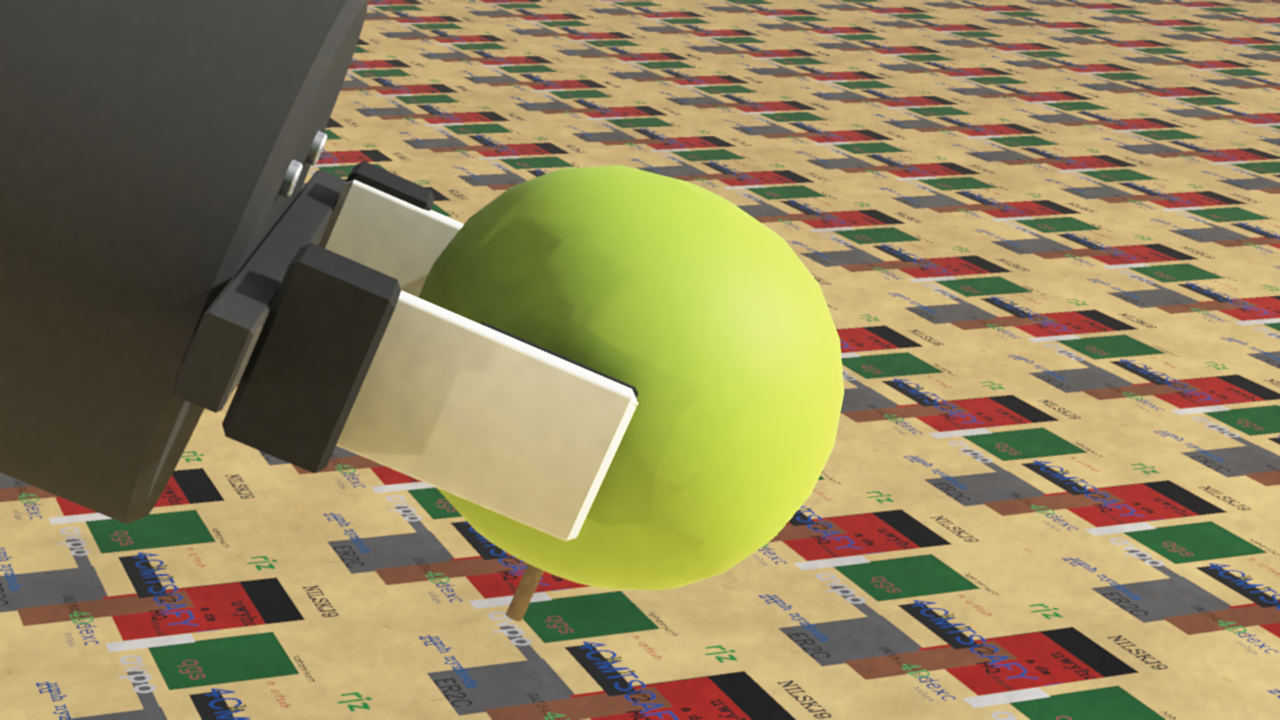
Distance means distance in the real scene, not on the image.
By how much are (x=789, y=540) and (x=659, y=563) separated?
85.8 cm

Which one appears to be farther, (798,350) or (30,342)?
(798,350)

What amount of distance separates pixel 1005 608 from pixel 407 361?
83.0cm

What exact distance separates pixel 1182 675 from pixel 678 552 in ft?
2.472

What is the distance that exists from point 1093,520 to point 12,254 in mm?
982

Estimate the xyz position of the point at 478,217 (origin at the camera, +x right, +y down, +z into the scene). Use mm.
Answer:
(-22, -20, 322)

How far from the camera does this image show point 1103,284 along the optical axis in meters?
1.705

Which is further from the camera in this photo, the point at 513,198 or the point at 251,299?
the point at 513,198

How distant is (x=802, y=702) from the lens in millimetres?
979

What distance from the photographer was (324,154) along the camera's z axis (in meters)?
2.069

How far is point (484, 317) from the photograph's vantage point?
0.307m

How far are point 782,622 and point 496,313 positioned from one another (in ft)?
2.531

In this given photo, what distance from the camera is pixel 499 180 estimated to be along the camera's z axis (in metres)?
1.987

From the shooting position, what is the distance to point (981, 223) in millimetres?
1890

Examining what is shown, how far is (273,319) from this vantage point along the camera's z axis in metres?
0.278

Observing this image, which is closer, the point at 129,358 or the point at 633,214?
the point at 129,358

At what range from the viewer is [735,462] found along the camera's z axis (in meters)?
0.306

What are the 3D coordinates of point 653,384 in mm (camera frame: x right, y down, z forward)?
(2, 3, 300)

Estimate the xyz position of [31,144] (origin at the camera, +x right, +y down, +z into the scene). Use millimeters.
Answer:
(-74, -26, 282)

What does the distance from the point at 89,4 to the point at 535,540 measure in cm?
9.0

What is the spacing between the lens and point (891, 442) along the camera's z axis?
1.325 metres
